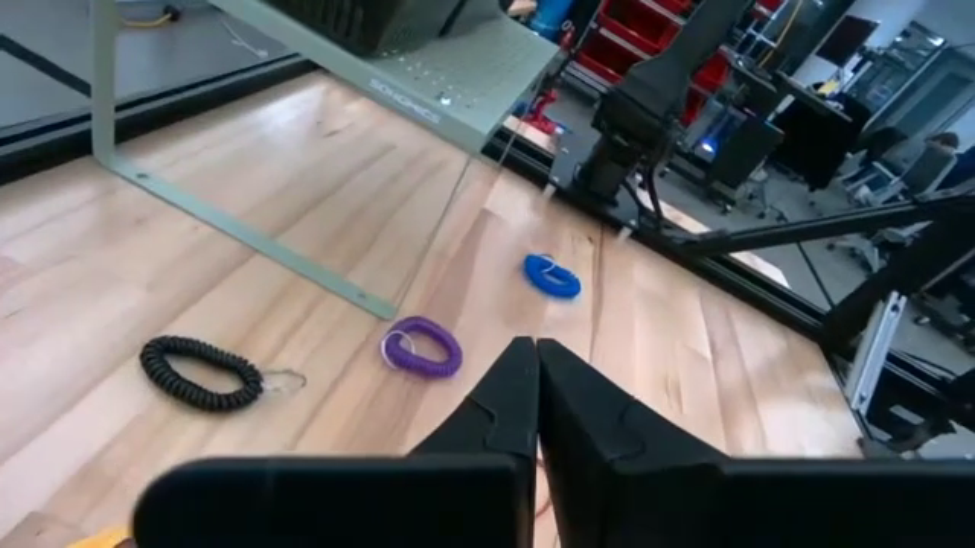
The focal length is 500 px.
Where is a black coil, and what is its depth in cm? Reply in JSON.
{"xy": [215, 402], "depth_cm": 24.3}
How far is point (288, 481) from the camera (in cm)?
3.5
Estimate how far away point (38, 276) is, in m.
0.257
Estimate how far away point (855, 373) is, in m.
0.576
